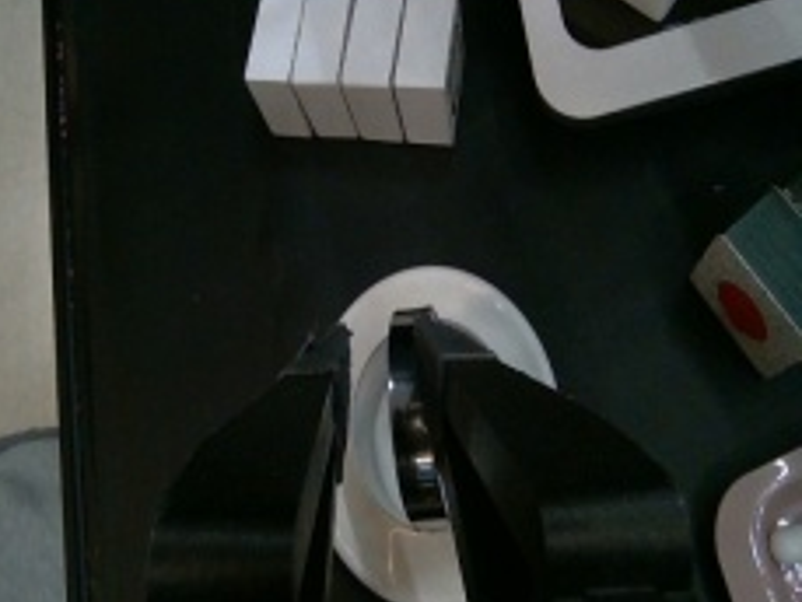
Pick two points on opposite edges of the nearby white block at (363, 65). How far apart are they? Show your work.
True span ≈ 2.0 cm
Edges: (344, 65), (390, 66)
Span in pixels = sqrt((390 - 344)^2 + (66 - 65)^2) = 46 px
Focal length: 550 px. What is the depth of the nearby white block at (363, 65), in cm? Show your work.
Distance from the camera = focal length * true span / span in pixels = 550 * 2.0 / 46 = 23.9 cm
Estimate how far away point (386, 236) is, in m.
0.26
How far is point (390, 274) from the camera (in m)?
0.25
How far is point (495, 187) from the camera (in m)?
0.25
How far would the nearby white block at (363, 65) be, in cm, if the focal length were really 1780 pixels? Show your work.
Distance from the camera = focal length * true span / span in pixels = 1780 * 2.0 / 46 = 77.4 cm
